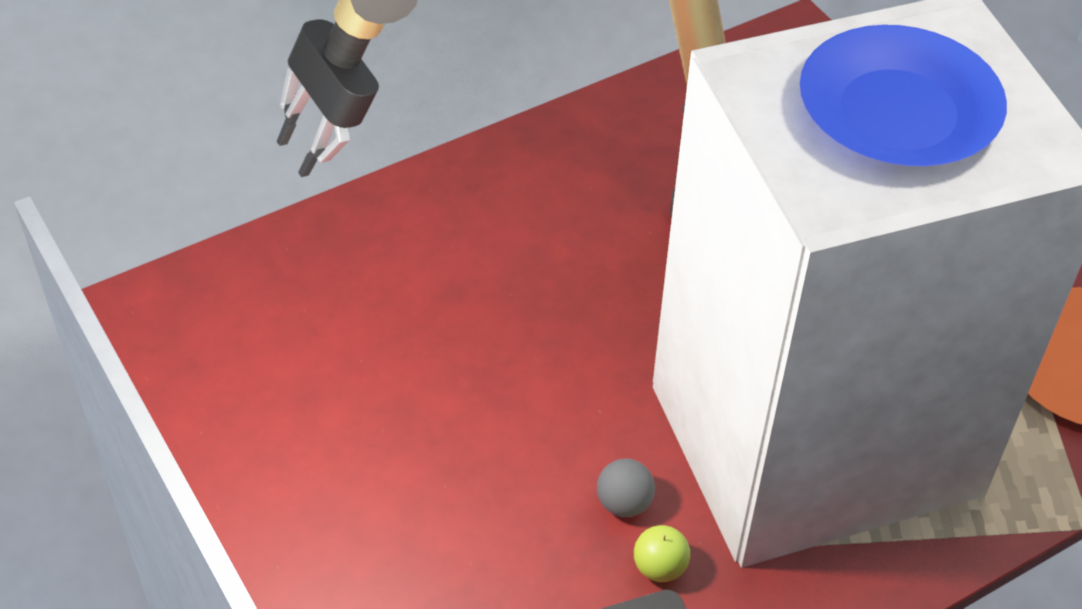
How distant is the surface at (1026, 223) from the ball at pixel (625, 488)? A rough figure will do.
Roughly 0.6 m.
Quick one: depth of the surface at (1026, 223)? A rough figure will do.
Estimated at 1.5 m.
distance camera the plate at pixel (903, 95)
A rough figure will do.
1.6 m.
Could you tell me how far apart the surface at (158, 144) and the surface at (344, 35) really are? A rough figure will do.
It's about 1.8 m.
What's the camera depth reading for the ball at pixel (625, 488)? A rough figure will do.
The ball at pixel (625, 488) sits about 1.8 m away.
